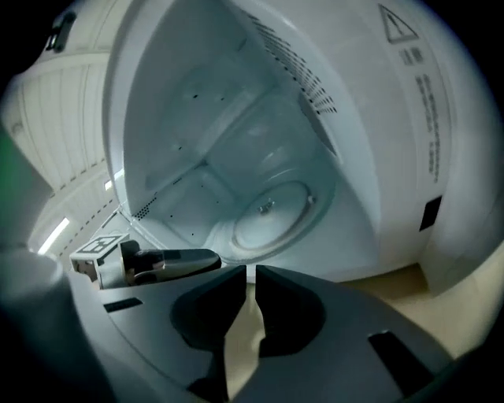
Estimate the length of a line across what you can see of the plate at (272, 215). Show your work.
True size ≈ 16.3 cm
Edges: (240, 248), (304, 184)
Size in pixels = sqrt((304 - 240)^2 + (248 - 184)^2) = 91 px
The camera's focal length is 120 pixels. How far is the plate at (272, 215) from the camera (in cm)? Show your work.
Distance = focal length * true size / size in pixels = 120 * 16.3 / 91 = 21.5 cm
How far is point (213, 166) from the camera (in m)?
0.332
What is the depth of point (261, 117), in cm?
20.9
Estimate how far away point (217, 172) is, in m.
0.342
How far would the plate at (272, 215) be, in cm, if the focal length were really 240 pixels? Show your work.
Distance = focal length * true size / size in pixels = 240 * 16.3 / 91 = 43.0 cm
